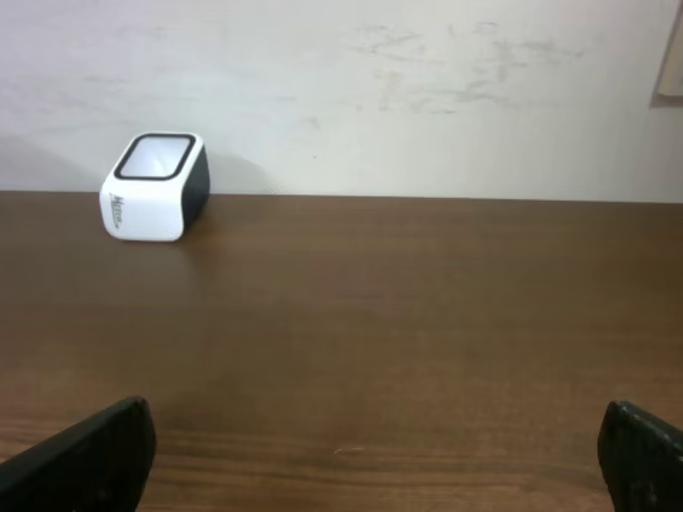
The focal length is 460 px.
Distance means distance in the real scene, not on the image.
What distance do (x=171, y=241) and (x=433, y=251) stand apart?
11.34 inches

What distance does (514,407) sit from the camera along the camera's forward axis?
0.31 meters

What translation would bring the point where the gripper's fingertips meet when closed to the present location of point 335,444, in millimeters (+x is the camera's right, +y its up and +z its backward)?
(-10, -83, -193)

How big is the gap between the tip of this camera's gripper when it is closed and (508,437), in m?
0.23

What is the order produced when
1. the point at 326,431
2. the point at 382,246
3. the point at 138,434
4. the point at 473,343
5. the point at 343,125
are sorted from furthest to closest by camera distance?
the point at 343,125 > the point at 382,246 > the point at 473,343 > the point at 326,431 > the point at 138,434

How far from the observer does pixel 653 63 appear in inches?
20.24

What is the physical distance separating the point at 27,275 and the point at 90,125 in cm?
23.8

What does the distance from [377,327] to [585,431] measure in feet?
0.56

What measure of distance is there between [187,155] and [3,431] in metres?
0.33

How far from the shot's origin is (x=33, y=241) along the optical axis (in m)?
0.54

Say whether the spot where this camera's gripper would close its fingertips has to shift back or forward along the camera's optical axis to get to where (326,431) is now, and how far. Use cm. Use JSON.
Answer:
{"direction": "forward", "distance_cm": 20.2}

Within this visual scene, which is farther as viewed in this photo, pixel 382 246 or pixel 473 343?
pixel 382 246

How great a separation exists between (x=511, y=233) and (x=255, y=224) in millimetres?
304

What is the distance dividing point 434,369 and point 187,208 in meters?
0.33

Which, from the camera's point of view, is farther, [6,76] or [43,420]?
[6,76]

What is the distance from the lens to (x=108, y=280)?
46.0 cm

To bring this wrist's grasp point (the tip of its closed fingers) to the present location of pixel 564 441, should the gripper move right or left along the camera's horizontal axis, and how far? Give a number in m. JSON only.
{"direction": "right", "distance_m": 0.134}

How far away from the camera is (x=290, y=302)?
16.63 inches

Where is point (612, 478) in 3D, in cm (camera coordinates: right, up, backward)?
(5.3, -4.4, -8.6)

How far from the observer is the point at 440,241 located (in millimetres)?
517

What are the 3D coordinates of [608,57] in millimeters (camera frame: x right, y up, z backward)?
(313, 233, -516)

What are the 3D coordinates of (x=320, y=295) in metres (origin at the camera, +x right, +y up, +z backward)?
(-0.018, -0.036, -0.430)

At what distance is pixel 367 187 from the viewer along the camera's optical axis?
0.63 metres

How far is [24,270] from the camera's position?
480mm

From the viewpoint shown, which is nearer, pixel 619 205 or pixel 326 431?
pixel 326 431

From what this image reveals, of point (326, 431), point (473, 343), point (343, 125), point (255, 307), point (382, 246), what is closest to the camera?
point (326, 431)

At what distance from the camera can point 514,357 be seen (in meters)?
0.35
